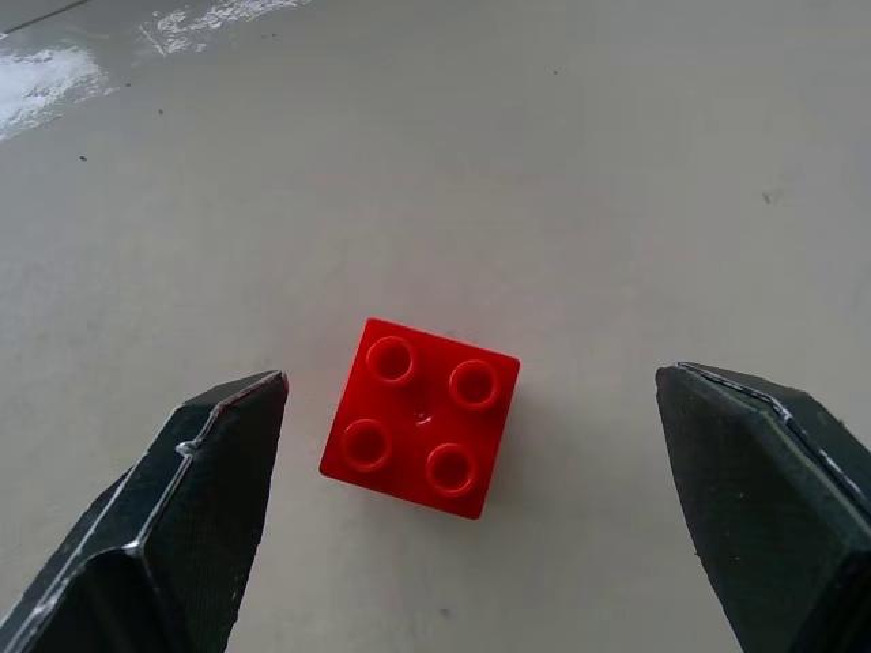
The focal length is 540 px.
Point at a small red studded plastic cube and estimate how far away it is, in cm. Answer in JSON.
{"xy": [423, 418], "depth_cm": 10.4}
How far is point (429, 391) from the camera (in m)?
0.104
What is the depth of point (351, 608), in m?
0.122
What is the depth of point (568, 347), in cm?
13.7
